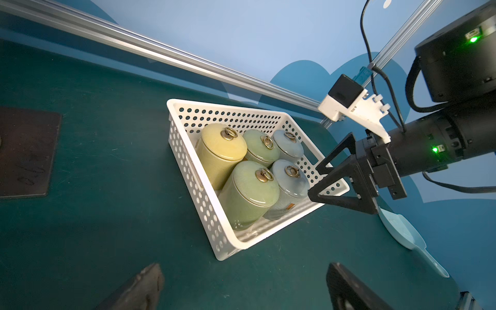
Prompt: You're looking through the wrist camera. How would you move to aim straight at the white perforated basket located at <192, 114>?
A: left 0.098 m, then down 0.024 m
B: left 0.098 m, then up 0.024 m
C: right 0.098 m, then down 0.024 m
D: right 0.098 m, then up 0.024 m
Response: B: left 0.098 m, then up 0.024 m

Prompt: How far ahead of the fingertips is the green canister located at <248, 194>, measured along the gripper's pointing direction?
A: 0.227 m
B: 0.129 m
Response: B: 0.129 m

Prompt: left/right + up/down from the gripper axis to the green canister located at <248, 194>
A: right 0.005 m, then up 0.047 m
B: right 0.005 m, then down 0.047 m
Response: B: right 0.005 m, then down 0.047 m

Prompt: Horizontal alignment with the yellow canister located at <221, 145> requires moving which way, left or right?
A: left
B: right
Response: A: left

